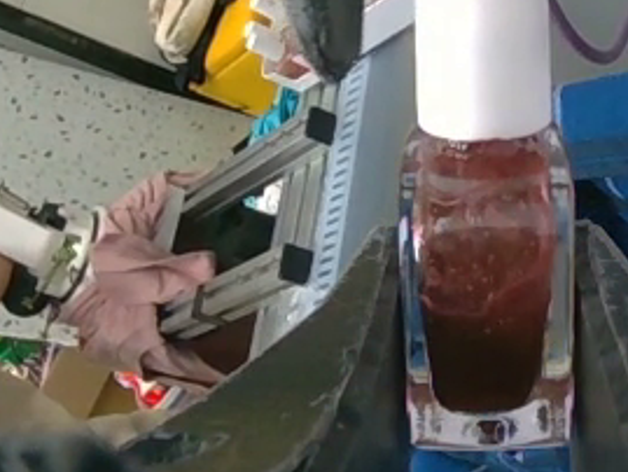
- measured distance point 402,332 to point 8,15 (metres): 2.64
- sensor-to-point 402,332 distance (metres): 0.11
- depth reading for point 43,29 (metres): 2.62
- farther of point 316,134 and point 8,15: point 8,15
